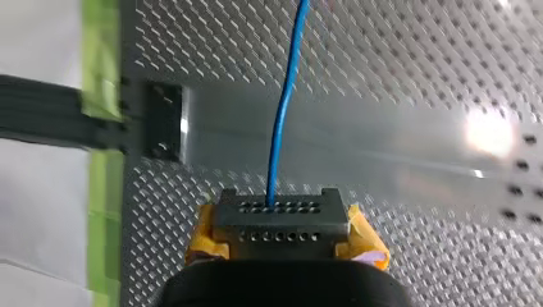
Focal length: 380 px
Q1. Could you estimate how far point column 18, row 110 is from the camera? I need it in centimeters.
A1. 54.4 cm from the camera.

Q2. Which of point column 99, row 131 and point column 518, row 77 is at the front, depth-wise?
A2. Point column 518, row 77 is closest.

Q3. what is distance of point column 395, row 266 to the camera
I need it in centimeters.
A3. Close to 50.4 cm.

Q4. From the camera's viewpoint, is point column 13, row 183 closer in than point column 523, row 166? Write 1 for yes and 0 for no.
A4. 0

Q5. Range to point column 520, row 198? I need it in centimeters.
A5. Point column 520, row 198 sits about 46.3 cm away.

Q6. Let me check the distance from point column 395, row 266 to point column 13, row 183. I need it in centimeters.
A6. Somewhere around 55.2 cm.

